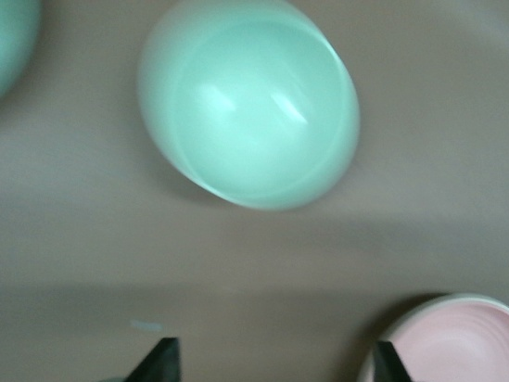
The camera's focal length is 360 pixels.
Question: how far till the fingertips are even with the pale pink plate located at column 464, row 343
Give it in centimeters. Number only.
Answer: 17.0

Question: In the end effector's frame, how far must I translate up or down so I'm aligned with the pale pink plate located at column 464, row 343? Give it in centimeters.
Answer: 6.4 down

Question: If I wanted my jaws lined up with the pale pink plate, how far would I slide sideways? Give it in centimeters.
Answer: 16.7 to the right

